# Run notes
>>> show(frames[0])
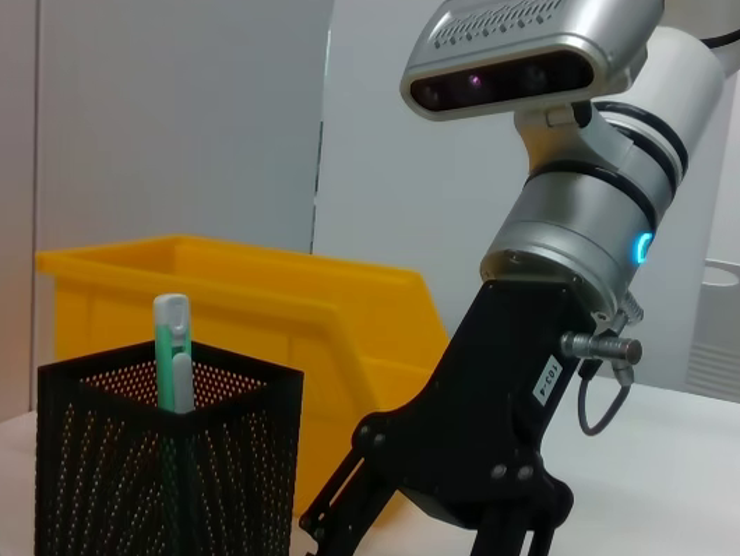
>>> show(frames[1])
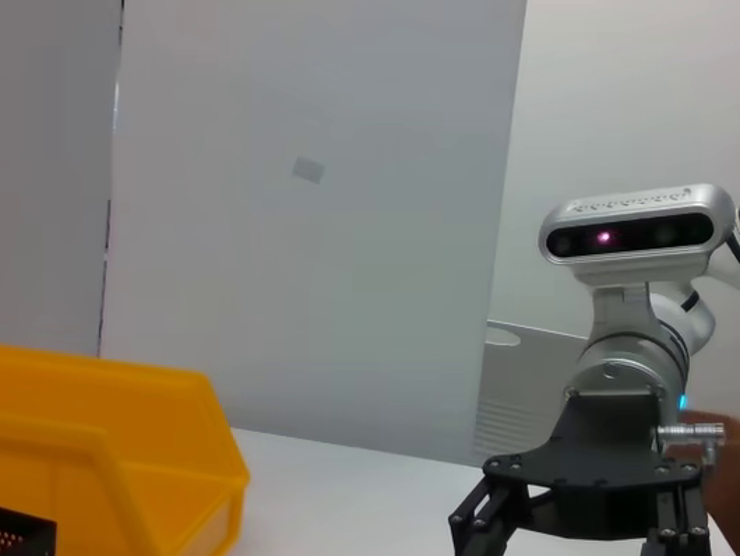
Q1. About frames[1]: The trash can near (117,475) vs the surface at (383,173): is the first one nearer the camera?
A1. yes

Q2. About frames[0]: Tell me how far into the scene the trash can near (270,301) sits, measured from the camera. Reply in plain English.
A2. Looks like 0.426m.

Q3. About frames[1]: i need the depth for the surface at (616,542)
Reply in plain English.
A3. About 0.648m from the camera.

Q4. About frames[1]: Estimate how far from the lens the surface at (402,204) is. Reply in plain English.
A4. It's 0.885m away.

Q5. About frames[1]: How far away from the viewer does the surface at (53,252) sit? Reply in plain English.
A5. Around 0.773m.

